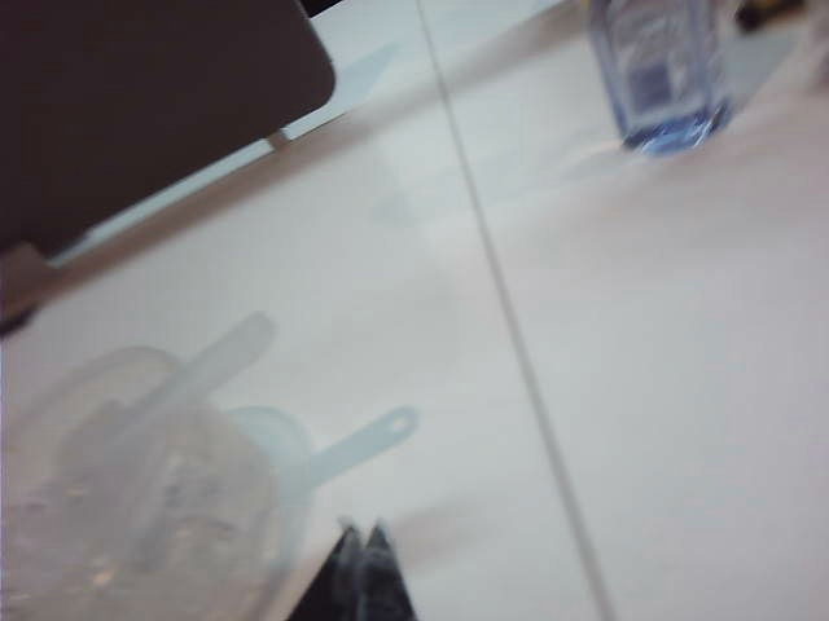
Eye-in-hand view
**What is the forward (approach-axis) distance from the jaw tips to the blue bottle seen at (658, 73)? Measure in centimeters.**
About 27.6 cm

**Tell me the horizontal and vertical moves to align the end effector with the blue bottle seen at (658, 73). Measure in centimeters.**
Right by 13.0 cm, up by 2.4 cm

